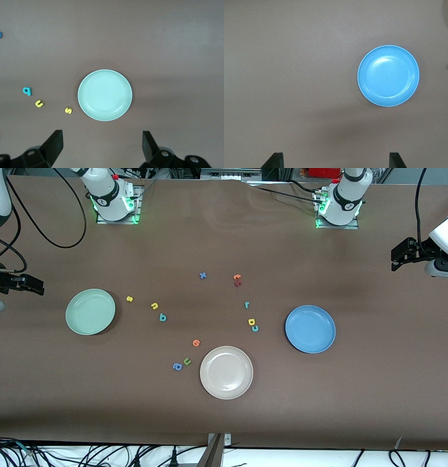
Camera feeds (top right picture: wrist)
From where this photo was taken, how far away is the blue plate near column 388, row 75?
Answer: 22.8 inches
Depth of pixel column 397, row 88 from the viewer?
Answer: 22.8 inches
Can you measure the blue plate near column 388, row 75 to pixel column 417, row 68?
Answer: 3.7 inches
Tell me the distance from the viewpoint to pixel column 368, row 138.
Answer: 24.2 inches
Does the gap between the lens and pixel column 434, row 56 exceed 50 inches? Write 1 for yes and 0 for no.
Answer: 0
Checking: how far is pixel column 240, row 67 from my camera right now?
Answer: 24.9 inches
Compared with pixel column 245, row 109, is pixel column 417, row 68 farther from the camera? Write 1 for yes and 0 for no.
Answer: 0
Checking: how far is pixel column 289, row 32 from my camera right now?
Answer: 23.7 inches
